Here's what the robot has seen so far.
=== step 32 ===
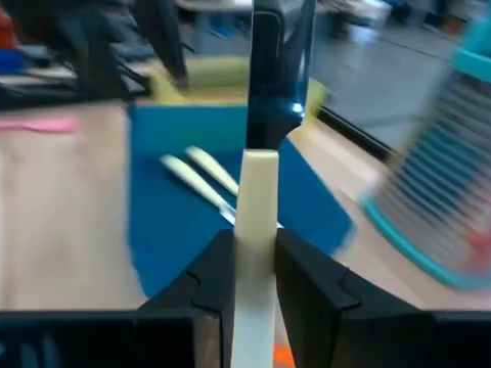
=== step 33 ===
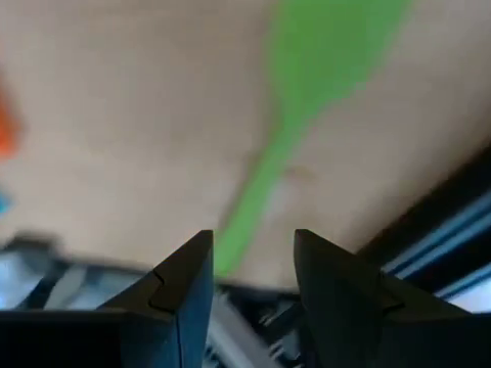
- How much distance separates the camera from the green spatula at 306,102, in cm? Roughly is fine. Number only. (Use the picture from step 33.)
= 13
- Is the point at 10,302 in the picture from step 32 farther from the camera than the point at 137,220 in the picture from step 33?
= yes
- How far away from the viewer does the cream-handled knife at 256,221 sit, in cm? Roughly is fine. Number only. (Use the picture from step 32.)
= 10
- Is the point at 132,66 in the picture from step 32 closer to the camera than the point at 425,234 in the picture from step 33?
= no
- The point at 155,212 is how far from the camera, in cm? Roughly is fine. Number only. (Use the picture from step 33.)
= 19
